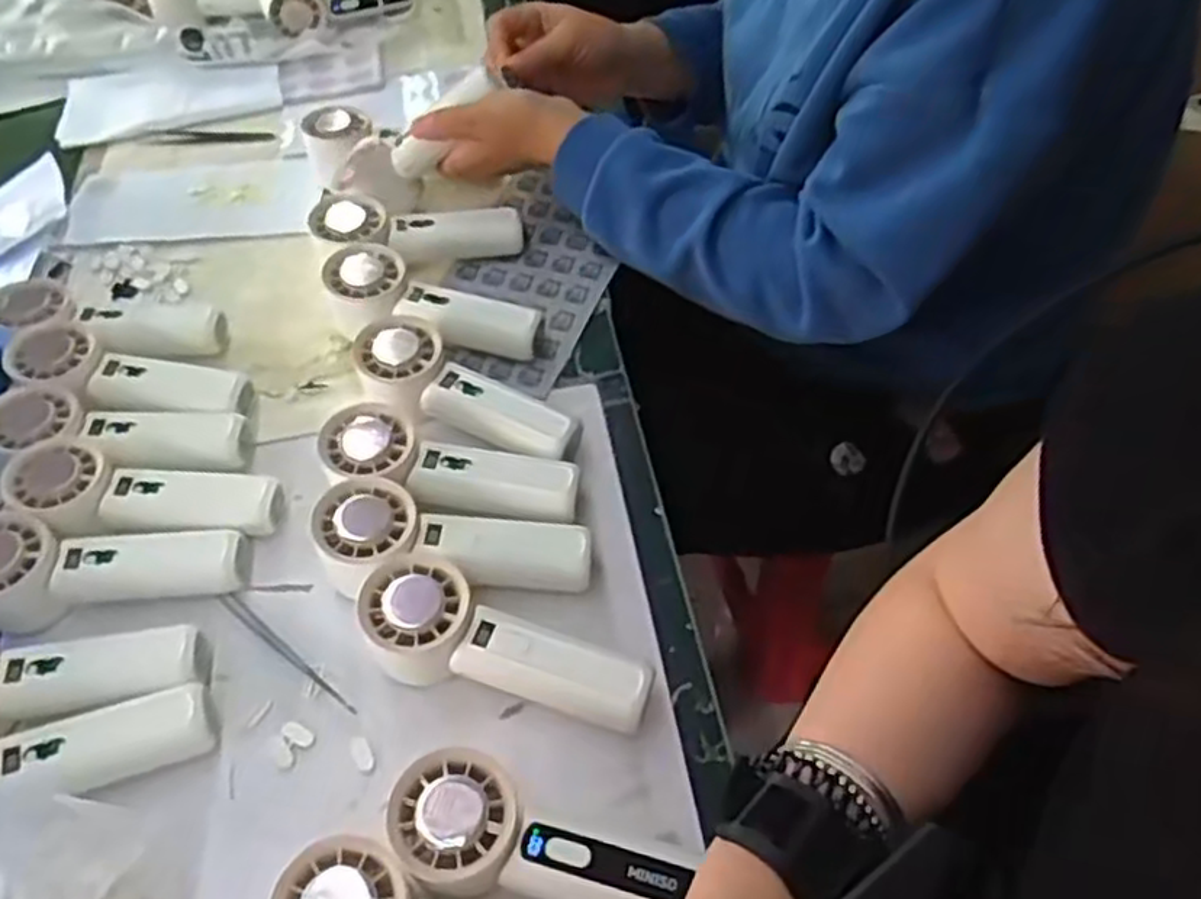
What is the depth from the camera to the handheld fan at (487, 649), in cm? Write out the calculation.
Edges: (359, 588), (634, 730)
True size parallel to the image plane ≈ 16.1 cm
Apparent size = √((634 - 359)² + (730 - 588)²) = 309 px
Focal length ≈ 910 px
Distance from the camera = focal length · true size / apparent size = 910 · 16.1 / 309 = 47.4 cm
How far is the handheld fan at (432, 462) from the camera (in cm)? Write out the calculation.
Edges: (319, 431), (575, 506)
True size parallel to the image plane ≈ 15.6 cm
Apparent size = √((575 - 319)² + (506 - 431)²) = 267 px
Distance from the camera = focal length · true size / apparent size = 910 · 15.6 / 267 = 53.2 cm
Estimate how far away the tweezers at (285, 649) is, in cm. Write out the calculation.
Edges: (227, 594), (352, 714)
True size parallel to the image plane ≈ 9.6 cm
Apparent size = √((352 - 227)² + (714 - 594)²) = 173 px
Distance from the camera = focal length · true size / apparent size = 910 · 9.6 / 173 = 50.5 cm
